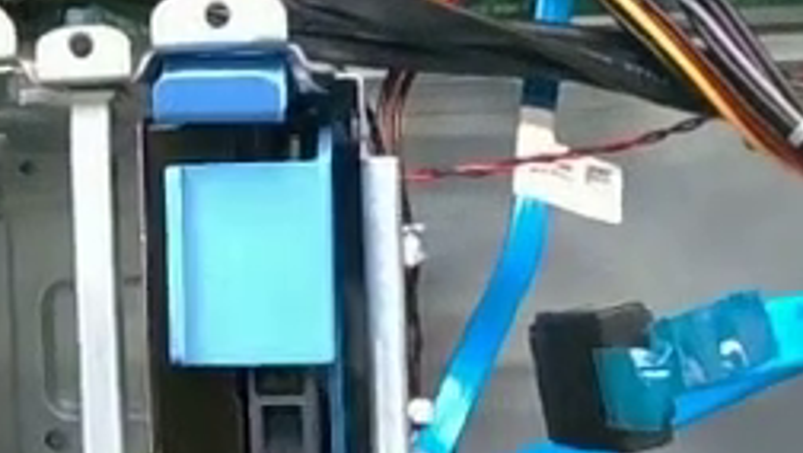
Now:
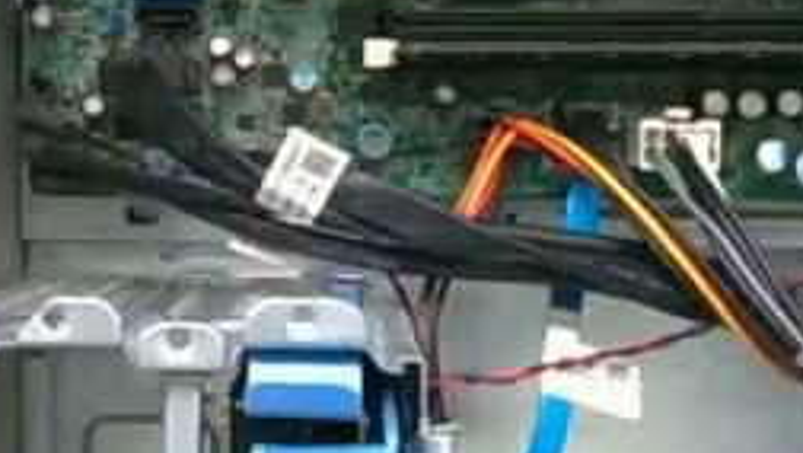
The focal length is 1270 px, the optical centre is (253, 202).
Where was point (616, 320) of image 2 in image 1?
[595, 120]
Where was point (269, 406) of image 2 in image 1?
[179, 108]
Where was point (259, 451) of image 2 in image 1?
[174, 170]
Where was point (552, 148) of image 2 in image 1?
out of view
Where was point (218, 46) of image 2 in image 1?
out of view
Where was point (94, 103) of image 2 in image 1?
out of view
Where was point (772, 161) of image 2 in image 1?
out of view
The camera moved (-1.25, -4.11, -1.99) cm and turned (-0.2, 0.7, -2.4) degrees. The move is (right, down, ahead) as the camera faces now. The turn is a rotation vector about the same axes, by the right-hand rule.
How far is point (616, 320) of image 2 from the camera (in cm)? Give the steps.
Same point in image 1: (595, 120)
Lens distortion: small
Corrected for the turn = (595, 120) rotated by (0.2, -0.7, 2.4) degrees = (582, 130)
Parallax in y = 130 − 320 = -190 px
Pixels from centre = 130 − 202 = -72 px
Depth = (focal length × move down − pixels from centre × move ahead) / parallax = (1270 × (-4.11) − (-72) × (-1.99)) / (-190) = (-5219.7 − 143.28) / (-190) = -5362.98 / (-190) = 28.2 cm
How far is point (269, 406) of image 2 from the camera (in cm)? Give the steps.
Same point in image 1: (179, 108)
Lens distortion: small
Corrected for the turn = (179, 108) rotated by (0.2, -0.7, 2.4) degrees = (168, 100)
Parallax in y = 100 − 406 = -306 px
Pixels from centre = 100 − 202 = -102 px
Depth = (focal length × move down − pixels from centre × move ahead) / parallax = (1270 × (-4.11) − (-102) × (-1.99)) / (-306) = (-5219.7 − 202.98) / (-306) = -5422.68 / (-306) = 17.7 cm
